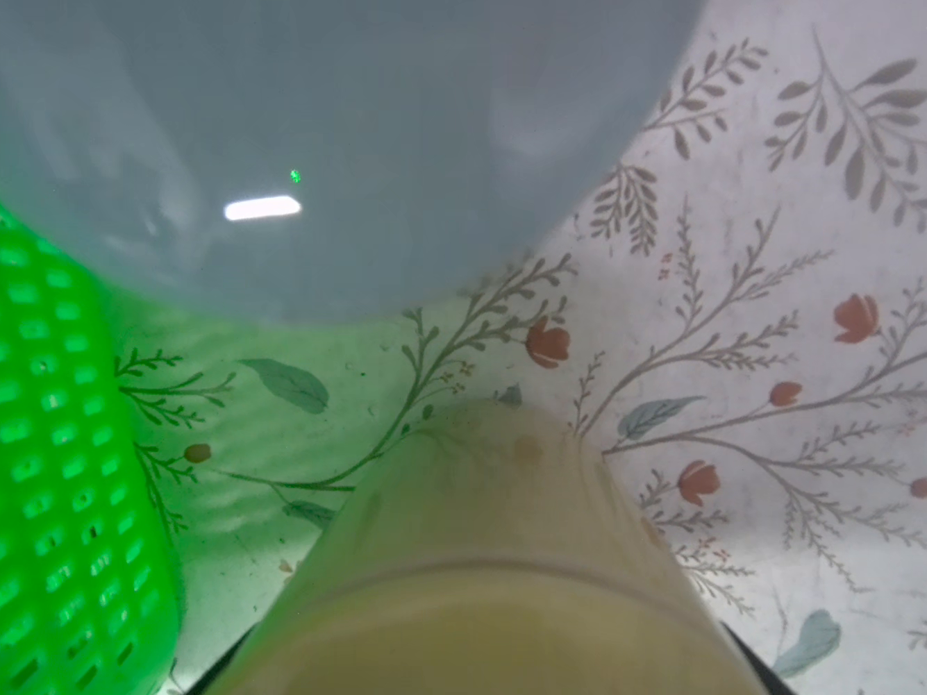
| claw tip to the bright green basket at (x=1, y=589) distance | 3.7 inches |
